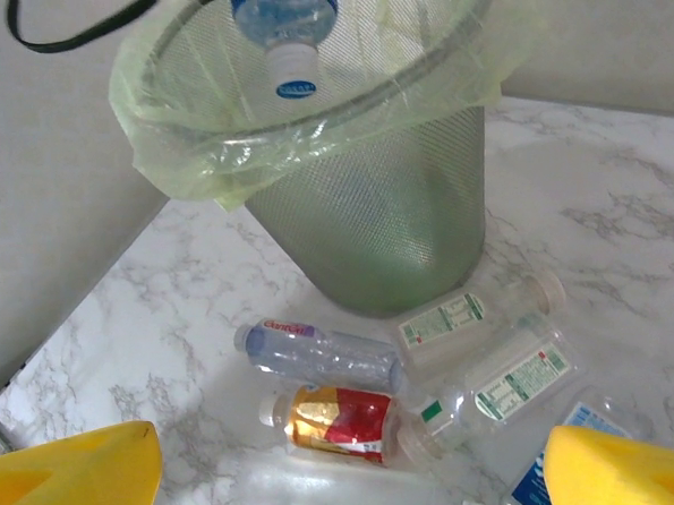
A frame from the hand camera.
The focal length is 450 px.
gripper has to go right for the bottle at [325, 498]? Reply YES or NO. NO
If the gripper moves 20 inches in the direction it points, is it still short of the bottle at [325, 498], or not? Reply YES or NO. NO
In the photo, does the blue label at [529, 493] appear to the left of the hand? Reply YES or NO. NO
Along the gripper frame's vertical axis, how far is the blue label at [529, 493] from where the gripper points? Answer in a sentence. The gripper's vertical error to the blue label at [529, 493], expressed in its own frame, is 7.9 inches down.
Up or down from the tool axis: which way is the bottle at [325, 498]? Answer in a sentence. In the gripper's own frame, pointing straight at the bottle at [325, 498] requires the gripper to move down.
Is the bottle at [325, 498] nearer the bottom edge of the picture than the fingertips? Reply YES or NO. YES.
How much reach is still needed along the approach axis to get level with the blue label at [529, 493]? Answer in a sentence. Along the gripper's pointing direction, the blue label at [529, 493] lies ahead of the fingertips by 6.0 inches.
